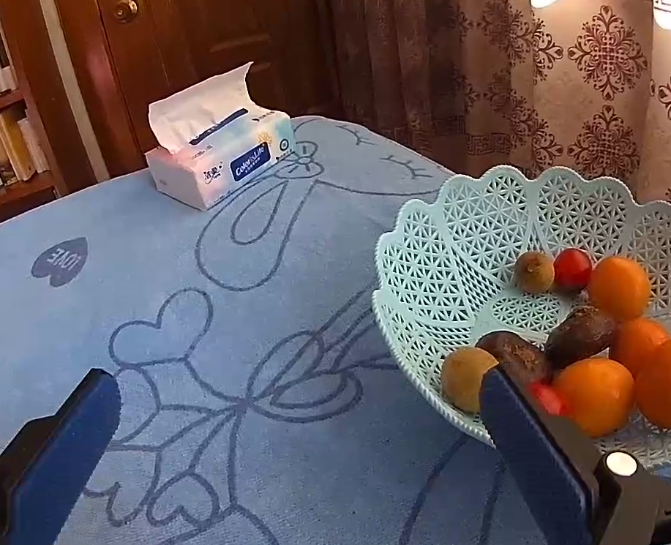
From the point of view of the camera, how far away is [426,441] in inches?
8.01

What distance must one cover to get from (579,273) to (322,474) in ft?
0.620

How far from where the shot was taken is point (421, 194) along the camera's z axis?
1.198 ft

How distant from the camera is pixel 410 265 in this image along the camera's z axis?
9.84 inches

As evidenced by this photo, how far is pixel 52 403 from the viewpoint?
0.771 ft

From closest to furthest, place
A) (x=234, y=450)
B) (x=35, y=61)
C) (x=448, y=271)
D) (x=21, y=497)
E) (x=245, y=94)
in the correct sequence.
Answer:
(x=21, y=497) < (x=234, y=450) < (x=448, y=271) < (x=245, y=94) < (x=35, y=61)

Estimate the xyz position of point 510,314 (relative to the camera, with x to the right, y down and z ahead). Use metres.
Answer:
(0.105, 0.026, 0.255)

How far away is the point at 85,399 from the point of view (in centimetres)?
9.1

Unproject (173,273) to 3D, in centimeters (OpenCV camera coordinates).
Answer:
(-12.2, 0.2, 32.4)

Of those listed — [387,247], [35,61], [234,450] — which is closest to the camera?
[234,450]

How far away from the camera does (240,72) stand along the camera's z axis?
414 mm

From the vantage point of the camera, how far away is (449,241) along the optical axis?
273mm

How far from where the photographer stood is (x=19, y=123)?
3.117ft

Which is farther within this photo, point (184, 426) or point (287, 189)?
point (287, 189)

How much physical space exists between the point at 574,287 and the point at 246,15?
1.228 metres

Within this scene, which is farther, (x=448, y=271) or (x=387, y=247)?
(x=448, y=271)

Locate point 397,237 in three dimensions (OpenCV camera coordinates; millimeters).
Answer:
(34, -19, 244)

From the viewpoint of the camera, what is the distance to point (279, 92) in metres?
1.289

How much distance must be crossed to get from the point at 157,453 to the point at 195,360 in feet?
0.214

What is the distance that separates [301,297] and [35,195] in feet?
3.913

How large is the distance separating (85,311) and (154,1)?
113.4 cm

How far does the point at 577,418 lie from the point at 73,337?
0.313 metres

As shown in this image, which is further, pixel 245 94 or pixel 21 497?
pixel 245 94
